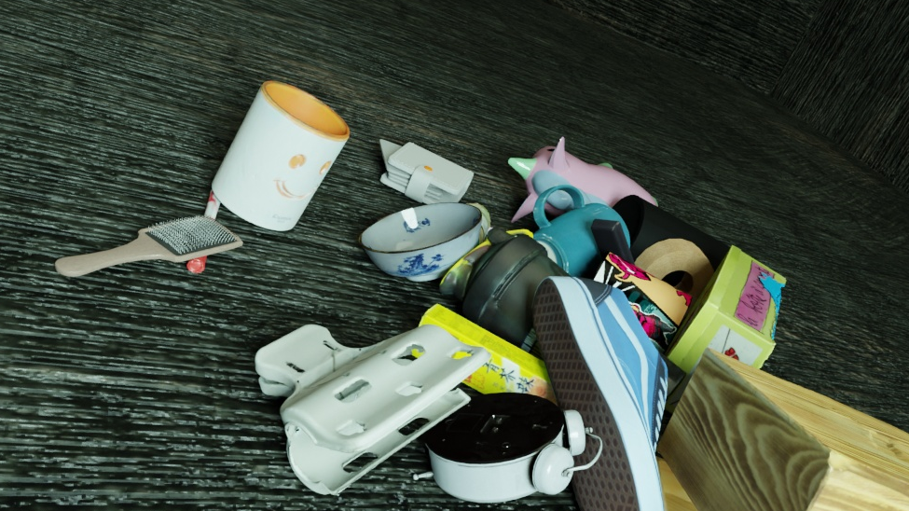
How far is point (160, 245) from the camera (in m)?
0.63
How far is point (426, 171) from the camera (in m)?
0.97
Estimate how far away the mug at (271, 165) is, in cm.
76.0
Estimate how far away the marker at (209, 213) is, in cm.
71.5
